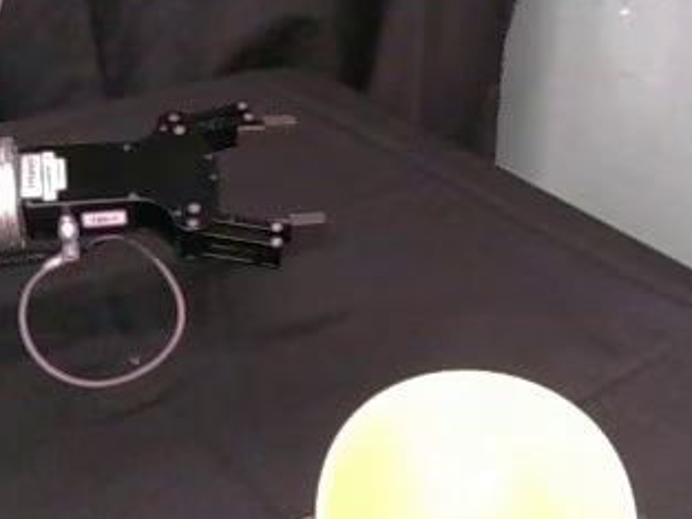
closer one (the spot at pixel x=56, y=7, the spot at pixel x=135, y=403): The spot at pixel x=135, y=403
lens-to-spot at pixel x=516, y=469 distance: 17 cm
which farther the spot at pixel x=60, y=409 vs the spot at pixel x=620, y=67: The spot at pixel x=620, y=67
the spot at pixel x=520, y=118 vs the spot at pixel x=21, y=230 closest: The spot at pixel x=21, y=230
